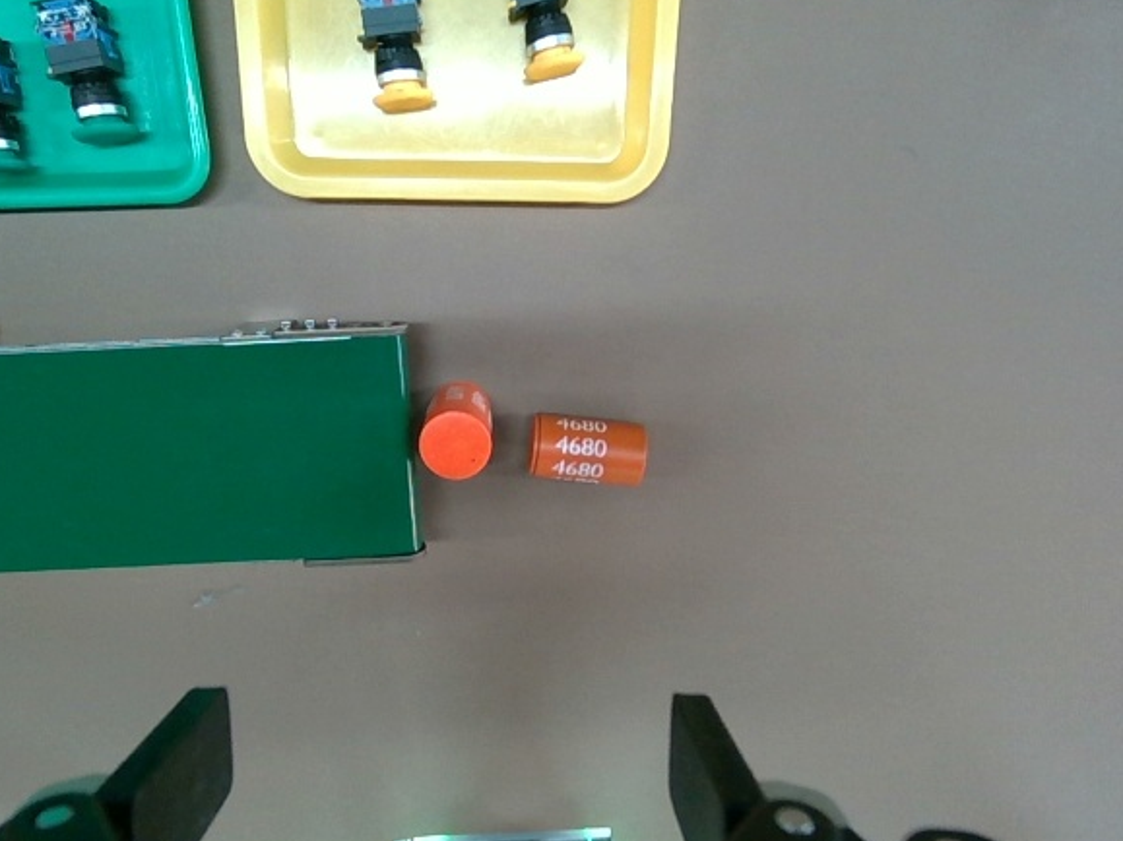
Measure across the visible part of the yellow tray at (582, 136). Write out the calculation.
Real span ≈ 26.5 cm
Edge pixels: (243, 87), (672, 87)
Apparent span = 672 − 243 = 429 px
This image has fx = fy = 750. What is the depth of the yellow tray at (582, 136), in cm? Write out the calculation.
Depth = focal length × real span / apparent span = 750 × 26.5 / 429 = 46.3 cm
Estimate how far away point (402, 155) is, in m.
0.496
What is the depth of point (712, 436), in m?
0.564
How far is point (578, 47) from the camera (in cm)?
47.9
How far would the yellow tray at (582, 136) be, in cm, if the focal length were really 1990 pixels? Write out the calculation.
Depth = focal length × real span / apparent span = 1990 × 26.5 / 429 = 122.9 cm
